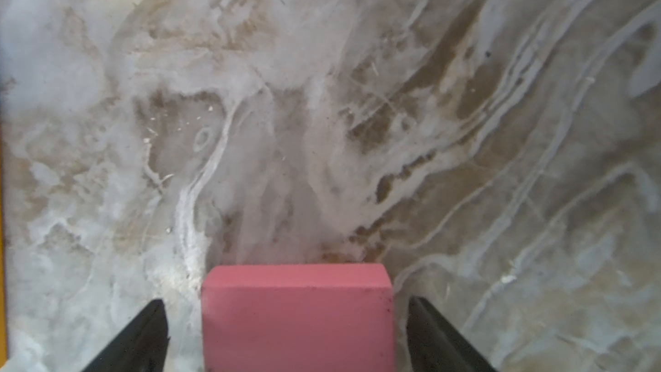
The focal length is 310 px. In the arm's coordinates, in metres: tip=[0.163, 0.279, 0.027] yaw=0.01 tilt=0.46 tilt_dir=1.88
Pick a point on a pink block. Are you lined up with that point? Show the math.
Pink block: at (298, 324)
Where the gripper would land: (291, 316)
Offset right in the picture ≈ 0.003 m
Offset up in the picture ≈ -0.002 m
Picture right, in the arm's axes = (cos(yaw), sin(yaw)) = (cos(0.01), sin(0.01)) = (1.000, 0.010)
Picture up, in the arm's axes = (-sin(yaw), cos(yaw)) = (-0.010, 1.000)
Move = offset right × picture right + offset up × picture up = 0.003 × (1.000, 0.010) + (-0.002) × (-0.010, 1.000) = (0.003, -0.002) m
Goal = tip + move = (0.163, 0.279) + (0.003, -0.002) = (0.166, 0.277) m
Distance to move = √(0.003² + (-0.002)²) = 0.004 m
Lined up (within 0.02 m)? 0.004 < 0.02, so yes
